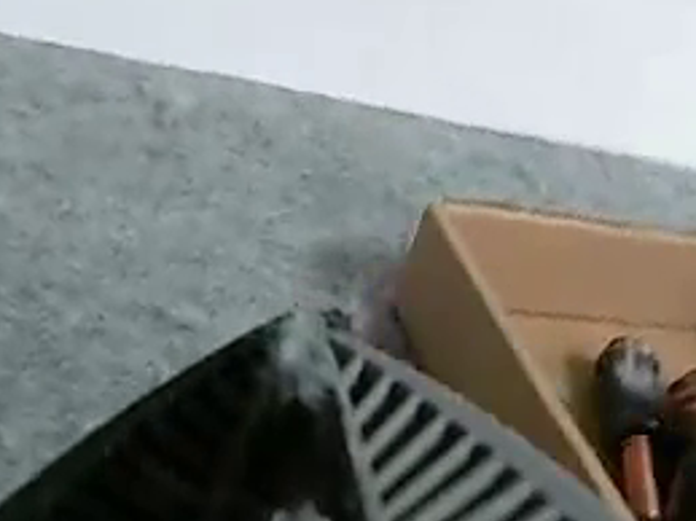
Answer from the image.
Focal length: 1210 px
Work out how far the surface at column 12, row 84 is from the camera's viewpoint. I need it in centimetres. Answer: 44 centimetres.
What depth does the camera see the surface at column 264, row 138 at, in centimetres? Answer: 47 centimetres.
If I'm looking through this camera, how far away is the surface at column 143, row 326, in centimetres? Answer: 35 centimetres.
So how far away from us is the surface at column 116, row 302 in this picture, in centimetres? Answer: 36 centimetres.
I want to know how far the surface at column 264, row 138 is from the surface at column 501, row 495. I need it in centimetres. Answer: 37 centimetres.
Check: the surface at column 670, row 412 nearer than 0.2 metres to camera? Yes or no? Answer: No.
